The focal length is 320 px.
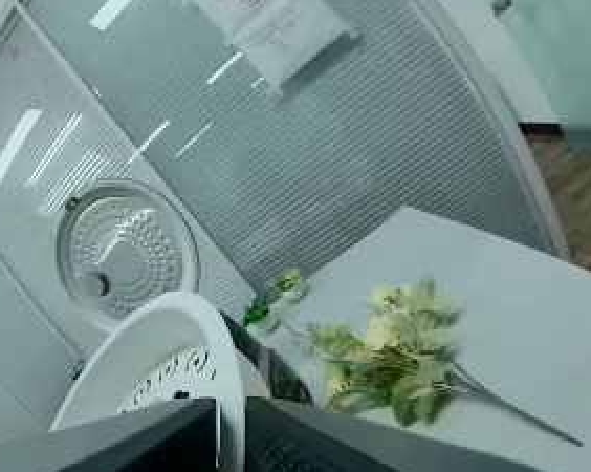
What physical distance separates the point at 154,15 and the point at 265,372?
1.203m

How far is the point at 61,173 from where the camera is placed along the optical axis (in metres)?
1.101

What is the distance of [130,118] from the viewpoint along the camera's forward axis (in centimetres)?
103.4

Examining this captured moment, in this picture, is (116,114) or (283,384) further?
(116,114)

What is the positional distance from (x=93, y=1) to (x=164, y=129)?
2.015 feet

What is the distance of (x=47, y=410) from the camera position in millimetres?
1629

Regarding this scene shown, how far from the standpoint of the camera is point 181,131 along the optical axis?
3.447 ft

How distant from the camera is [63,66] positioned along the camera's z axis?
0.955m

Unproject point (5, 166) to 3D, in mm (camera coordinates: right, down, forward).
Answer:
(-1375, -354, 1100)

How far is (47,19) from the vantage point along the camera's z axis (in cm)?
89.6

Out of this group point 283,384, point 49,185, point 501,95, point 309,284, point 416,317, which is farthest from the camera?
point 49,185

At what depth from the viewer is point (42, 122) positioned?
1.035 meters

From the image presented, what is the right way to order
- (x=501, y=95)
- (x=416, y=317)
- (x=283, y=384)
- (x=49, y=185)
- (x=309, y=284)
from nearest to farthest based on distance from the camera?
1. (x=283, y=384)
2. (x=416, y=317)
3. (x=309, y=284)
4. (x=501, y=95)
5. (x=49, y=185)

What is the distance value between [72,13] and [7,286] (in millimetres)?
1491

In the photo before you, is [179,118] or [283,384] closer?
[283,384]

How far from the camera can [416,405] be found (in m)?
0.302

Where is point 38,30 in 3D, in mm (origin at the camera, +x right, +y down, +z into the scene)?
(-1020, -889, 899)

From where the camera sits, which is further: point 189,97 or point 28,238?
point 28,238

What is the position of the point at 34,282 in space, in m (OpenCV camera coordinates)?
(-1.355, 0.245, 1.287)

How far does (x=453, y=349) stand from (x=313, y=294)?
0.441 metres

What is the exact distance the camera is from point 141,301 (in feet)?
1.517

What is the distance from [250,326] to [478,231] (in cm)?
53.0

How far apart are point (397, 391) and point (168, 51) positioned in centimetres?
117.4
